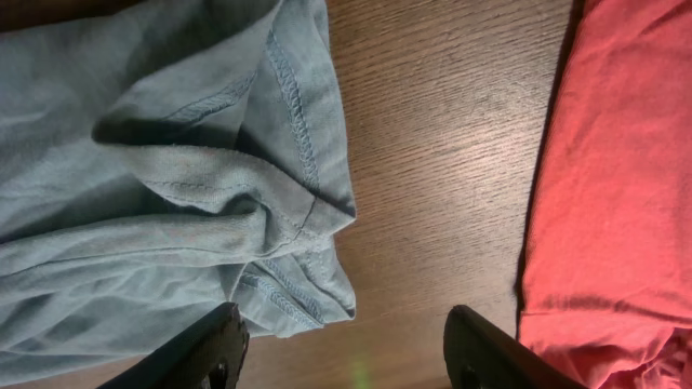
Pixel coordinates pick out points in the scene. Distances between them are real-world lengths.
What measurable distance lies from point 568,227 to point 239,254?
0.174 meters

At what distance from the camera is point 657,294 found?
0.778 ft

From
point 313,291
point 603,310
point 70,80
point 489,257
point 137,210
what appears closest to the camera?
point 70,80

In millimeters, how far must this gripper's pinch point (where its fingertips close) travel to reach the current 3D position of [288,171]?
69

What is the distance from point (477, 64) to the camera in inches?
5.42

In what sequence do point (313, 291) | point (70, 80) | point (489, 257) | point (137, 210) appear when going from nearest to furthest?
1. point (70, 80)
2. point (137, 210)
3. point (313, 291)
4. point (489, 257)

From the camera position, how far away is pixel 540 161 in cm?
16.8

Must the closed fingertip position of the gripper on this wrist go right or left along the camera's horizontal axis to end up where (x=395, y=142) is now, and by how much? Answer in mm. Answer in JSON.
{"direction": "right", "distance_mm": 23}

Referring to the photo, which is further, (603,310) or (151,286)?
(603,310)

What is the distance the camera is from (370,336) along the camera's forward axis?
0.236 meters

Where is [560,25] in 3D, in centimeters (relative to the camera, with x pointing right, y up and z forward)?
(8.3, 6.4, 13.2)

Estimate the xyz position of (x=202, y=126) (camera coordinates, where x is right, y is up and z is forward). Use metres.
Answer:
(-0.054, 0.026, 0.134)

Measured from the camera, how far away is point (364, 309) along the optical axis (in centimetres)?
21.9

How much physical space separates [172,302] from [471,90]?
178 mm

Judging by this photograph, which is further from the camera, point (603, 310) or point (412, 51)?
point (603, 310)

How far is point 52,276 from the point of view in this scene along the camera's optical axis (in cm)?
16.3

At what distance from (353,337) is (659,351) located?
0.253 meters

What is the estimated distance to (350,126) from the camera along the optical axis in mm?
148

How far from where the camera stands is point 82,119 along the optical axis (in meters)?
0.132

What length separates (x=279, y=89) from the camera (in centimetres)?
12.8

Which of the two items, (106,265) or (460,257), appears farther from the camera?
(460,257)

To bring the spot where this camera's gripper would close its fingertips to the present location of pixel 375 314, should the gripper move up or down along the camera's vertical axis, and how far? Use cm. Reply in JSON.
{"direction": "down", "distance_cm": 4.2}

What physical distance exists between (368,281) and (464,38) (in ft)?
0.445

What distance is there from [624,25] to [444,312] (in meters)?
0.177

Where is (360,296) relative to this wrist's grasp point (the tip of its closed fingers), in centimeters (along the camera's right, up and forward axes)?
(1.1, -2.7, 11.7)

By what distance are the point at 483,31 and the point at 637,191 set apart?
0.129 m

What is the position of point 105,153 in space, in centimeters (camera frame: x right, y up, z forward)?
(-9.6, 1.6, 14.0)
